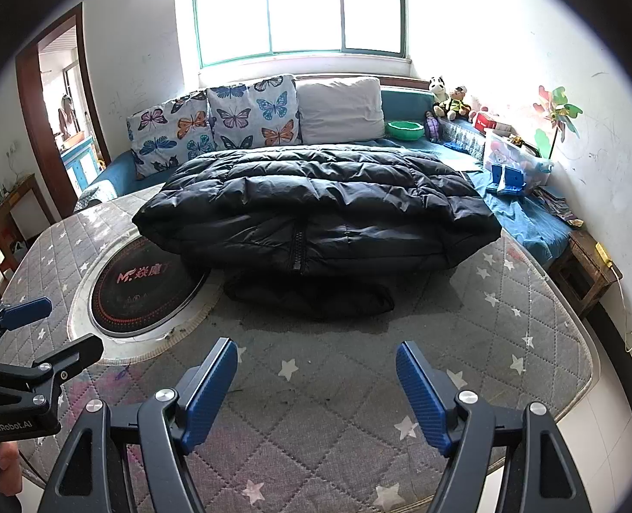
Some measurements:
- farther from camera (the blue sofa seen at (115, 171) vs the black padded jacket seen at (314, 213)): the blue sofa
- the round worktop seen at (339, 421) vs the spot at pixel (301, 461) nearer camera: the spot at pixel (301, 461)
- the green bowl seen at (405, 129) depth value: 168.1 cm
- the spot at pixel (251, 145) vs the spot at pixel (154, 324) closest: the spot at pixel (154, 324)
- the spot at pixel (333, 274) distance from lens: 26.3 cm
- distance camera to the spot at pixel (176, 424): 6.1 cm
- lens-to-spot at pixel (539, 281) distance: 30.0 cm
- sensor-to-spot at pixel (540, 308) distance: 26.6 cm
